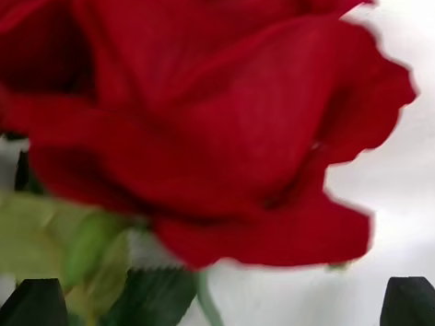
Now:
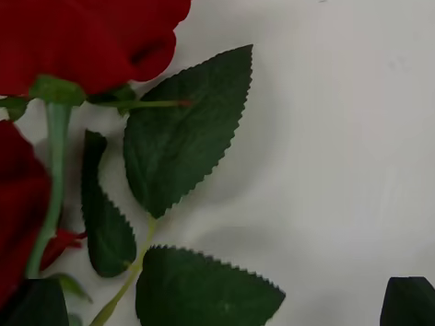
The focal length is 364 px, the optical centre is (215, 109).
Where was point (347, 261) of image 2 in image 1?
[284, 311]
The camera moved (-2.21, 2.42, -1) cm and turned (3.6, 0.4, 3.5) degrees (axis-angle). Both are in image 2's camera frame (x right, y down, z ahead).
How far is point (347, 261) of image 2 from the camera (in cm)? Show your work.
Same point in image 1: (284, 311)
Lens distortion: small
With the camera's turn undone = (284, 311) rotated by (-3.6, -0.4, -3.5) degrees = (297, 337)
Shift in y = 337 - 261 = 76 px
Pixels from centre = 337 - 109 = 228 px
Depth = (focal length · move down - pixels from centre · move ahead) / shift = (364 · 2.42 - 228 · (-1)) / 76 = (880.88 - (-228)) / 76 = 1108.88 / 76 = 14.6 cm
